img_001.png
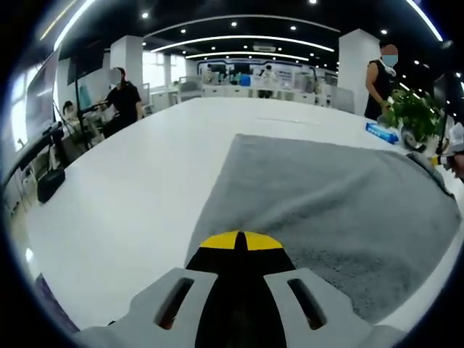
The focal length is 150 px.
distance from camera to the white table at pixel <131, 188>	17.3 cm.
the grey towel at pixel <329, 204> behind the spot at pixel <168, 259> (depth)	5.3 cm.
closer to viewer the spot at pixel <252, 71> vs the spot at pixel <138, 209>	The spot at pixel <138, 209>.
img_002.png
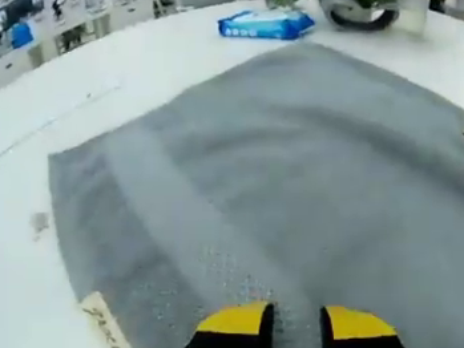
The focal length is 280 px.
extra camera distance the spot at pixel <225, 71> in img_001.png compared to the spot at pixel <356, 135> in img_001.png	429.3 cm.
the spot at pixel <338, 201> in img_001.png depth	15.6 cm.
